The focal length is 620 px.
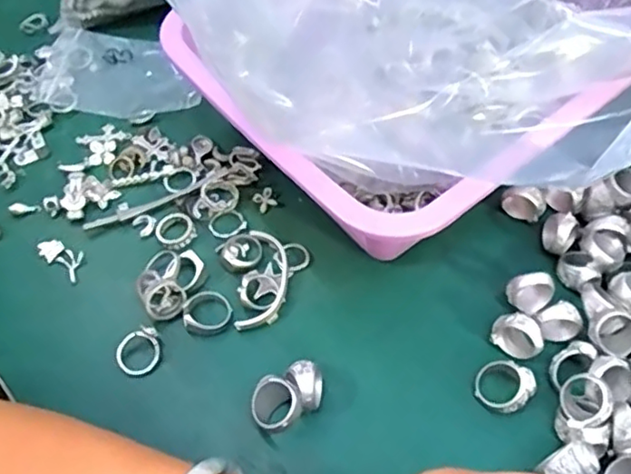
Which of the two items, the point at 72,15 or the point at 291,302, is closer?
the point at 291,302

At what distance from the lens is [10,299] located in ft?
1.19

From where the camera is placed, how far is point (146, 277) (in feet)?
1.15

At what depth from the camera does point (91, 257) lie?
37.8 centimetres

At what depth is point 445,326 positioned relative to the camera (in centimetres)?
34.7

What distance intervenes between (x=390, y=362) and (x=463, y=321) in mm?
49

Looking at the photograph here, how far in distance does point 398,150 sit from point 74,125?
0.779 ft

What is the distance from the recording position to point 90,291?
0.37 m

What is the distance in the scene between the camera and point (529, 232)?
383 mm

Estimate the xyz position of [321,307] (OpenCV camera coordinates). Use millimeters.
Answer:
(3, 40, 356)

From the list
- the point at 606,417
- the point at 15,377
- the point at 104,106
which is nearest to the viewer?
the point at 606,417

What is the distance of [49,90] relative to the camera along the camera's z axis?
447 mm

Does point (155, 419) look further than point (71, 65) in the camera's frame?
No

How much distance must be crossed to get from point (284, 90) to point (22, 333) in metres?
0.20

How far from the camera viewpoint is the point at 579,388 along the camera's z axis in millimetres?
319

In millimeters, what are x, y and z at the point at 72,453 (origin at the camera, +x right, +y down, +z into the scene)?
(-102, 91, 263)

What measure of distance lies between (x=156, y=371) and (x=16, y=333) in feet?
0.28

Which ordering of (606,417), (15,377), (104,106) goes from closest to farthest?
(606,417) < (15,377) < (104,106)

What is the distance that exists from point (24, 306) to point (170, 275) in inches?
3.38

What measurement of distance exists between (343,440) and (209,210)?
164 millimetres

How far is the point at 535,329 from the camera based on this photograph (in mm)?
326

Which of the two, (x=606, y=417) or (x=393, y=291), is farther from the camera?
(x=393, y=291)

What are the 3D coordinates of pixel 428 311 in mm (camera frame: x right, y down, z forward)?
(64, 42, 353)
